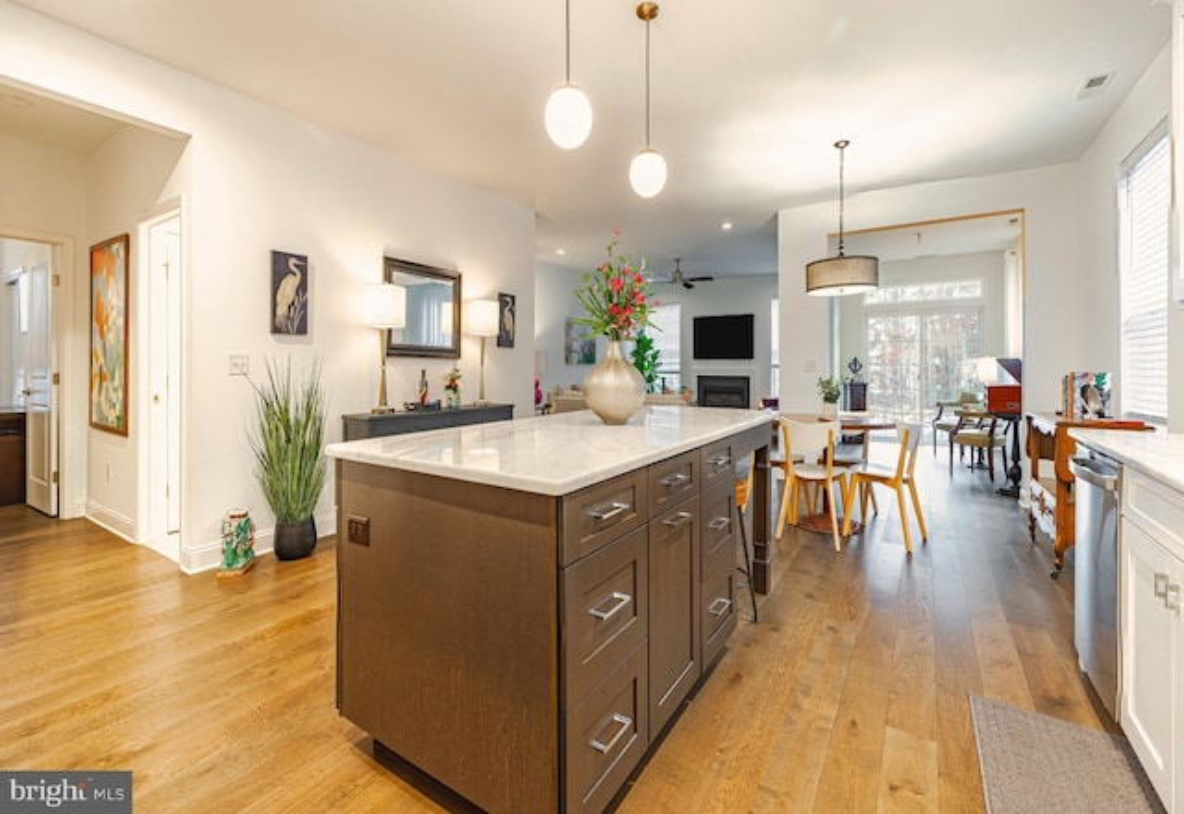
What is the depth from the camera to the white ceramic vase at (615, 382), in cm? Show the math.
Edges: (615, 340), (615, 425)
Actual span across the view ≈ 31.9 cm
Span in the image = 425 − 340 = 85 px
Focal length ≈ 540 px
Depth = focal length × actual span / span in the image = 540 × 31.9 / 85 = 202.7 cm
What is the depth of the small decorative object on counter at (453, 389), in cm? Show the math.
Edges: (453, 367), (452, 407)
Actual span across the view ≈ 33.1 cm
Span in the image = √((453 − 452)² + (407 − 367)²) = 40 px
Depth = focal length × actual span / span in the image = 540 × 33.1 / 40 = 446.9 cm
